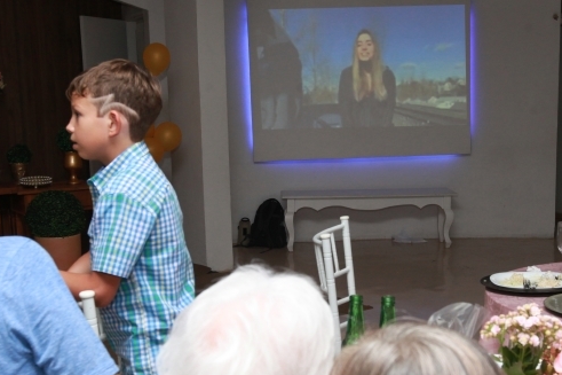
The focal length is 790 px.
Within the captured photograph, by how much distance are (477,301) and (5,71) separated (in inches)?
170

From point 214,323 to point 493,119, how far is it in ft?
24.0

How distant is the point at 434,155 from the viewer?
26.1 ft

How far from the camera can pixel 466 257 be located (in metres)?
6.99

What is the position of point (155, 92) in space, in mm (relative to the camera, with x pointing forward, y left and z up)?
(2137, 331, 249)

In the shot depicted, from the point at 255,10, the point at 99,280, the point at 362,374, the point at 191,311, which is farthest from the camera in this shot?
the point at 255,10

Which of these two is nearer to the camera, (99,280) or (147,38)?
(99,280)

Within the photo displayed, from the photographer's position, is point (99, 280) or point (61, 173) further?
point (61, 173)

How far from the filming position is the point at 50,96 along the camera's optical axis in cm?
711

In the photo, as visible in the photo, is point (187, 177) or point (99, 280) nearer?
point (99, 280)

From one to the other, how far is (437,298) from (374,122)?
279 cm

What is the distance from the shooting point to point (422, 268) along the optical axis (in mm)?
6528

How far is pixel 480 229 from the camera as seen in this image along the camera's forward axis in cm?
803

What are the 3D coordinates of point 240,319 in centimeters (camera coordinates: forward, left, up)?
(100, 5, -17)

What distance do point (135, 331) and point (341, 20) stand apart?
20.4 ft

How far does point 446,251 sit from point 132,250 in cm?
576

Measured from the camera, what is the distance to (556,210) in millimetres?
9010

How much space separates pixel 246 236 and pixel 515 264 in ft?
8.59

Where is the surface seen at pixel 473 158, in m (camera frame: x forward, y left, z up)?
(7.99, -1.96, 0.29)

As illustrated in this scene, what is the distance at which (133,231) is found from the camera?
1.88 m

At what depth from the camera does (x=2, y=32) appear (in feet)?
22.4

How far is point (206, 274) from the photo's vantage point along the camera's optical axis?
6.50 metres

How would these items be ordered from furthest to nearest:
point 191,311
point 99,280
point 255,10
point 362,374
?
point 255,10, point 99,280, point 191,311, point 362,374
